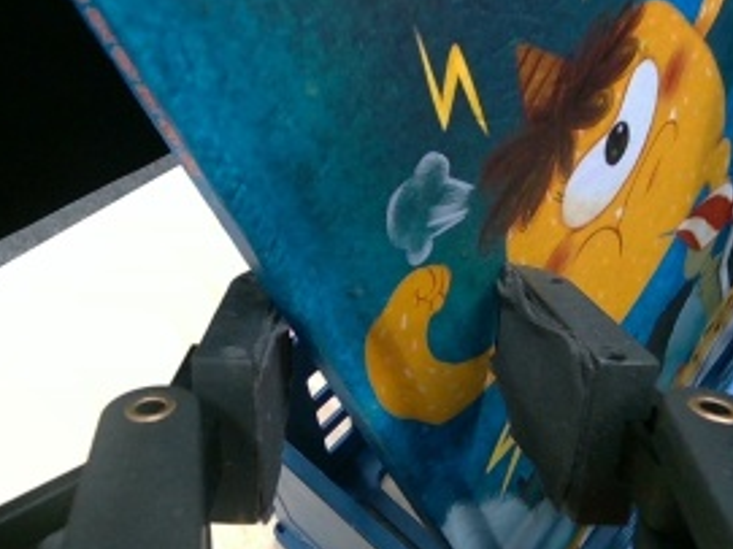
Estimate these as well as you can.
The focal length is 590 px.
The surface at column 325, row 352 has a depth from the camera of 8.4 centimeters.
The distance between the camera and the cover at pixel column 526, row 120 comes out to 9.6 centimeters.
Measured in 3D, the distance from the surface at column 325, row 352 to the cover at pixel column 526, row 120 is 4.9 centimeters.
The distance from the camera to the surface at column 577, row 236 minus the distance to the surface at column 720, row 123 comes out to -4.3 centimeters.
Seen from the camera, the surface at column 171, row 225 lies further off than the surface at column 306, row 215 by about 23.5 centimeters.
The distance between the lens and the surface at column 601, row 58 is 10.4 centimeters.
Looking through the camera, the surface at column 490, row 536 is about 13.4 centimeters away.
